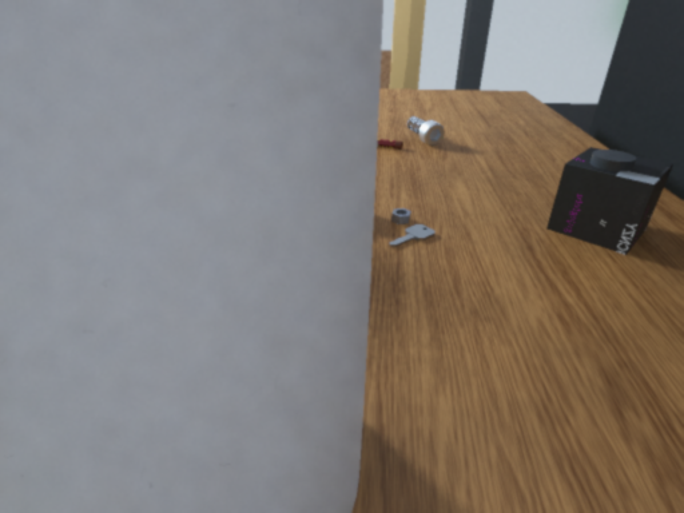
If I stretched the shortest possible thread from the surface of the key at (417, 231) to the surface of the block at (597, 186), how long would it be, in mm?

102

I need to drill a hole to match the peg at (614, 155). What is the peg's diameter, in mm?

30

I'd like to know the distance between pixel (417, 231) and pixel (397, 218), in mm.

26

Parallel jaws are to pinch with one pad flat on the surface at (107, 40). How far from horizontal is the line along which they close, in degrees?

0

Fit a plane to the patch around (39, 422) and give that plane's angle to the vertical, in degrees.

0

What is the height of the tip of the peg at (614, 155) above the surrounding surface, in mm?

8

